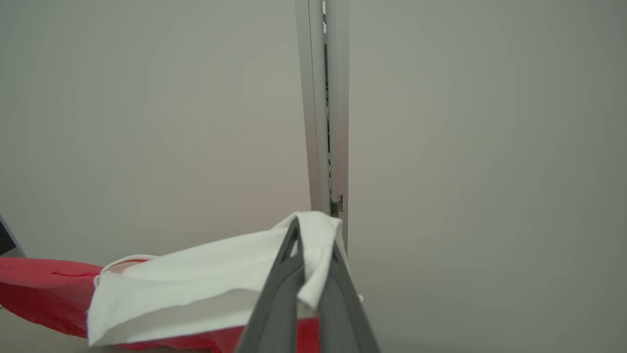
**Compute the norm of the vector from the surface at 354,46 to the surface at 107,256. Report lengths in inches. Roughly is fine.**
roughly 31 in

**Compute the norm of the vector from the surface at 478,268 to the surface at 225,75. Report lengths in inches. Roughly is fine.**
roughly 21 in

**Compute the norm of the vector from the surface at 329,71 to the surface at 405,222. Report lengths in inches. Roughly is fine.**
roughly 11 in

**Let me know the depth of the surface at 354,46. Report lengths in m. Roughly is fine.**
roughly 0.39 m

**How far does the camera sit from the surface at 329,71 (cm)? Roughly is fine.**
roughly 40 cm

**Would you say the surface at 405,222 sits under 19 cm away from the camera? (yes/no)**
no

